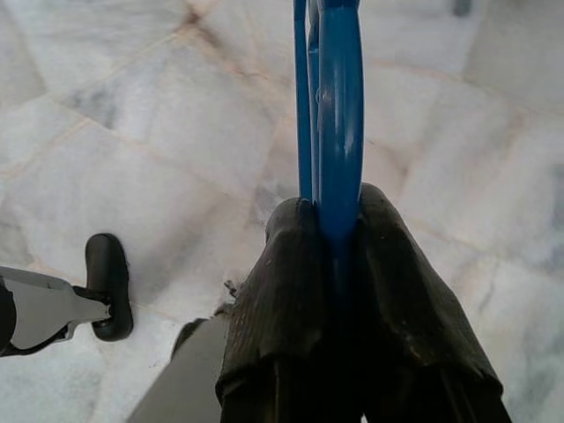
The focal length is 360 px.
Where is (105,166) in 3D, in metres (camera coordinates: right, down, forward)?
(-0.331, -0.080, 0.669)

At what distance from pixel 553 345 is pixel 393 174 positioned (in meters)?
0.44

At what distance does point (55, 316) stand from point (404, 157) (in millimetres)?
594

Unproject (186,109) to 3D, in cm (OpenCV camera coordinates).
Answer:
(-17.6, -18.4, 66.2)

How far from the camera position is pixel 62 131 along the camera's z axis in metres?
0.68

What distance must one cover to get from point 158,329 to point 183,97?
0.43m

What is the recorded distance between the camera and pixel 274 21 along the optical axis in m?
0.65

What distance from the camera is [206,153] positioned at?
2.159 feet

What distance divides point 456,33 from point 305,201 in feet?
2.39

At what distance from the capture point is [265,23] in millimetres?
655

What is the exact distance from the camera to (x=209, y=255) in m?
0.66

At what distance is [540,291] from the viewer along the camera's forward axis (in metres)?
0.66

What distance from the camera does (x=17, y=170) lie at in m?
0.68

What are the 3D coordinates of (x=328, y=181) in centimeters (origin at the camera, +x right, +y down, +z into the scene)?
(0.9, -0.5, 7.0)

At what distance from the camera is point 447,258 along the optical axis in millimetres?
657

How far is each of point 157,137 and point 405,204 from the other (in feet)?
1.57

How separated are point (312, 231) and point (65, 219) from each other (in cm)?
73.1

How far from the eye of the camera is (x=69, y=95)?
2.221ft
